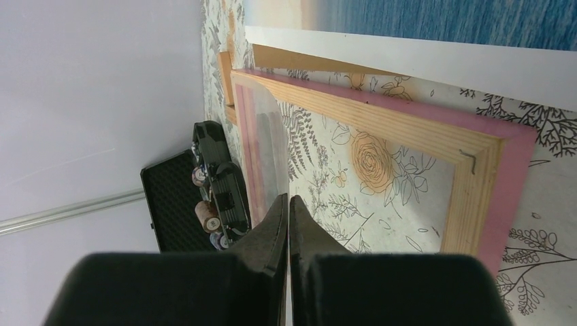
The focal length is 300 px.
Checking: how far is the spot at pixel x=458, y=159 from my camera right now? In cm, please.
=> 11.1
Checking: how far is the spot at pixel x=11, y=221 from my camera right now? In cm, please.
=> 79.3
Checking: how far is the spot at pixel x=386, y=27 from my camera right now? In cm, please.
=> 14.7
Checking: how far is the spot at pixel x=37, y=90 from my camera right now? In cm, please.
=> 53.9
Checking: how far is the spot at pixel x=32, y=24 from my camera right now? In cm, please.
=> 45.4
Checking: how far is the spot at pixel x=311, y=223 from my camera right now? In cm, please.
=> 10.3
